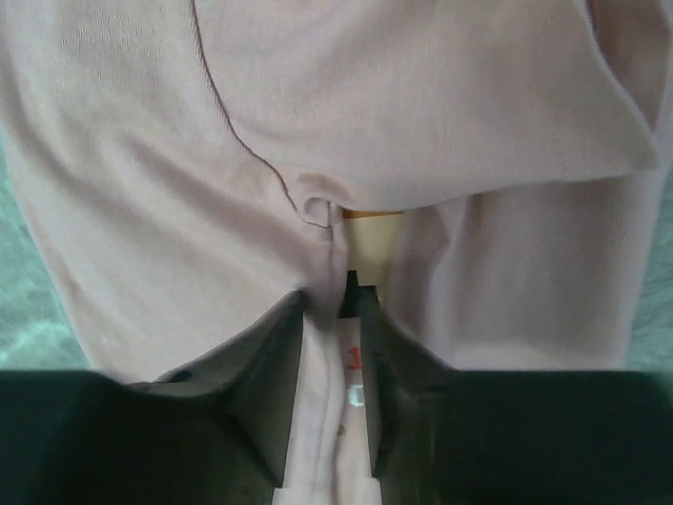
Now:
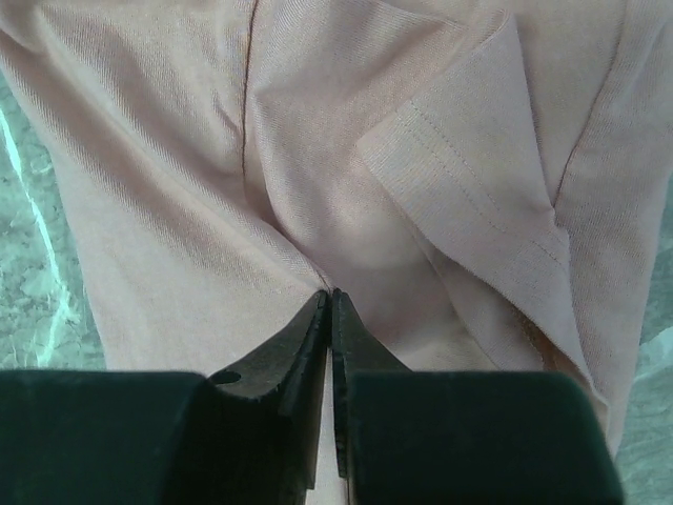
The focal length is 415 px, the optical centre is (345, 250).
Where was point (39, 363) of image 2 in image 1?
out of view
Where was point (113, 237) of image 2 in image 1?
out of view
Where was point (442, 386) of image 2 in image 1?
on the gripper
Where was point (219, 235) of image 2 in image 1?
out of view
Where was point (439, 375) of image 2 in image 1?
on the gripper
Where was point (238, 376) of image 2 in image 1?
on the gripper
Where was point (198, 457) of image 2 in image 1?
on the gripper
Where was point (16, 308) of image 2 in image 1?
out of view
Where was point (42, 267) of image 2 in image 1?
out of view
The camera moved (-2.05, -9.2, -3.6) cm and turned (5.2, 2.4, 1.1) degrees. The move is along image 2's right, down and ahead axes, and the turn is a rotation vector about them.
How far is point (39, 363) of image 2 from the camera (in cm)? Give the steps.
Same point in image 1: out of view, so can't triangulate
Estimated depth ≈ 21.1 cm
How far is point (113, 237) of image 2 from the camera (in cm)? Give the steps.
Same point in image 1: out of view, so can't triangulate
Estimated depth ≈ 16.6 cm
